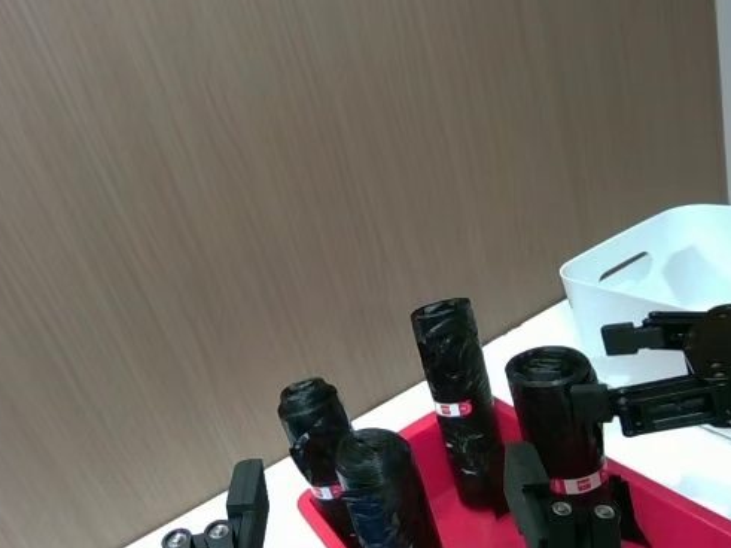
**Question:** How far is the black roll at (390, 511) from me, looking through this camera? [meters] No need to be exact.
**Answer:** Somewhere near 0.29 m.

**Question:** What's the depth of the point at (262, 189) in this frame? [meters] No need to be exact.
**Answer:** The camera is 0.55 m from the point at (262, 189).

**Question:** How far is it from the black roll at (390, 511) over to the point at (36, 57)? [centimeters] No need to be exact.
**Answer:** About 42 cm apart.

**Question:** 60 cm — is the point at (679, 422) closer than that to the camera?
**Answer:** Yes.

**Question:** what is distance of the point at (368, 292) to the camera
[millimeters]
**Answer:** Estimated at 621 mm.

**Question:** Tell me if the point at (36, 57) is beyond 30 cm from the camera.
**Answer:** Yes.

